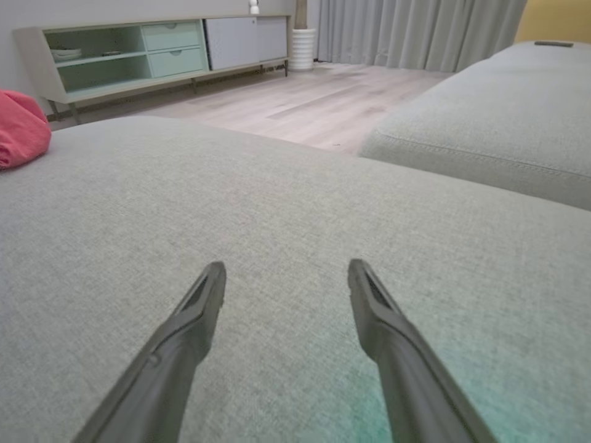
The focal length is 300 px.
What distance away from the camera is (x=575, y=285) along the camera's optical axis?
14.0 cm

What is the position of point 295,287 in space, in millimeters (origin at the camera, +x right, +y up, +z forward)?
(0, -30, 137)

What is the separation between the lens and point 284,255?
157mm

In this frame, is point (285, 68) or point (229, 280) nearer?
point (229, 280)

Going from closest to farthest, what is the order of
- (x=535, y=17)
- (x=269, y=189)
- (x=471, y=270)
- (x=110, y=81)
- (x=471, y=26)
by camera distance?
(x=471, y=270)
(x=269, y=189)
(x=110, y=81)
(x=535, y=17)
(x=471, y=26)

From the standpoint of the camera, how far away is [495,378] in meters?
0.100

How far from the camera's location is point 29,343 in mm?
115

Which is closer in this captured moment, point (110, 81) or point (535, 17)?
point (110, 81)

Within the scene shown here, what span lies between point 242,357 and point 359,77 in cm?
328.6

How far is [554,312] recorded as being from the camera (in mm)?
125

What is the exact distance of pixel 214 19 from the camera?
218.6cm

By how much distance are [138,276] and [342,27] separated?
4232mm

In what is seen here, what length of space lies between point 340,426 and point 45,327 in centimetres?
12.8

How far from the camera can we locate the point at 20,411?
9.3 centimetres

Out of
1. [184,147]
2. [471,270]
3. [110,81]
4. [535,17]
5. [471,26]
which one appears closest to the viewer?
[471,270]

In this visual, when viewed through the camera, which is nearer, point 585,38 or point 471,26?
point 585,38

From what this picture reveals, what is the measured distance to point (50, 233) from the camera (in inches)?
7.10

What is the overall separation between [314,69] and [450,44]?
53.49 inches

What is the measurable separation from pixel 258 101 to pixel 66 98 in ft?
3.766

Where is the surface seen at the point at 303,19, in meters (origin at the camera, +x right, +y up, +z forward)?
(0.074, 2.042, 3.214)

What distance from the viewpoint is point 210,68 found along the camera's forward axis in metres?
2.308

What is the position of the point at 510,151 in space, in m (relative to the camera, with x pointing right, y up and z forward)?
(0.281, 0.091, 0.412)

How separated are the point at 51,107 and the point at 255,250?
232.4cm
